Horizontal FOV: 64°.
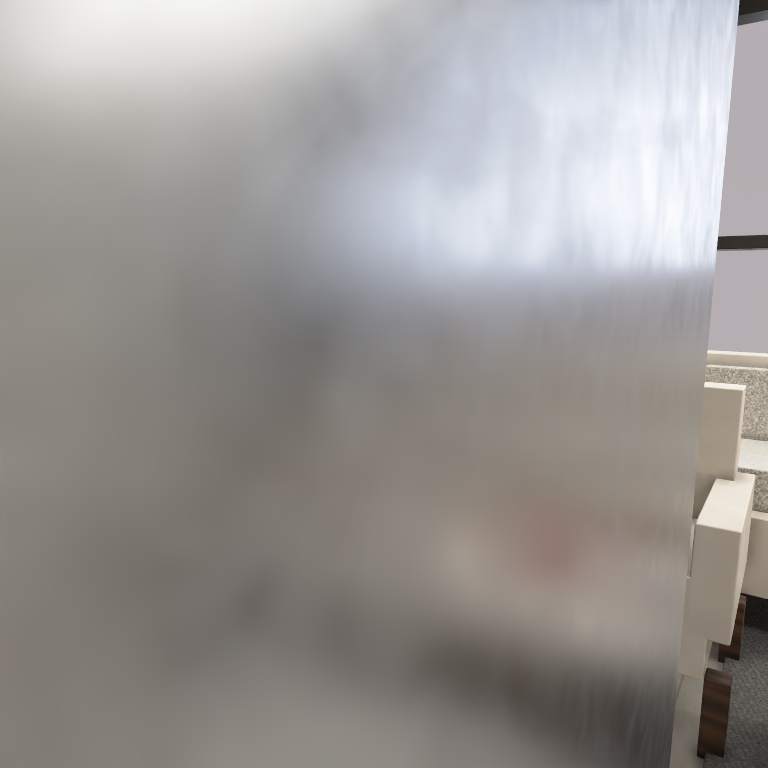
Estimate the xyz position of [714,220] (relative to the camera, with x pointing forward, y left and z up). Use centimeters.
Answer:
(70.8, -38.1, 18.9)

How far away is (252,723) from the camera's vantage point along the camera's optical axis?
130 mm

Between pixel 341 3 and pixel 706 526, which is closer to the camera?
pixel 341 3

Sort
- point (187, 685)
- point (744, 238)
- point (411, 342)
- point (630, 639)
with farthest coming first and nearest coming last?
point (744, 238) > point (630, 639) > point (411, 342) > point (187, 685)

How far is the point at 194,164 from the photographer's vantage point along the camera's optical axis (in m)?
0.105

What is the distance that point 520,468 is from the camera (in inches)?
9.86

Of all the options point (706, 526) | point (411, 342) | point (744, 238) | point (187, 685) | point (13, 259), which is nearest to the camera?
point (13, 259)

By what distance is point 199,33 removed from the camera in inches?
4.06

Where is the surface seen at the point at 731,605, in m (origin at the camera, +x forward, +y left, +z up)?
(1.471, -0.832, -0.530)

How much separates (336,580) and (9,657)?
77 mm

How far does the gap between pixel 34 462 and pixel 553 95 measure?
0.232m

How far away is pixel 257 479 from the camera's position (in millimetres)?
124

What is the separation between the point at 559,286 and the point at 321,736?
19.9 centimetres

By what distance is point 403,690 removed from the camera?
0.605 ft

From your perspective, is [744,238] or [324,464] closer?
[324,464]

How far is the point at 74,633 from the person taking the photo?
9.4 centimetres

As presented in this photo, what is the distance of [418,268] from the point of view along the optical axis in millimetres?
169

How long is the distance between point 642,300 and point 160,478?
387mm

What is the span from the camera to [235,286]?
0.115 m

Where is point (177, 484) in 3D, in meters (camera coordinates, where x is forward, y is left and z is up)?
(0.108, 0.036, -0.018)

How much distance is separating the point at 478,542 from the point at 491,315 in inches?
3.20

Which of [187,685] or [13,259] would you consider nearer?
[13,259]

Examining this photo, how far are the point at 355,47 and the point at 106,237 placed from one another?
0.078 m
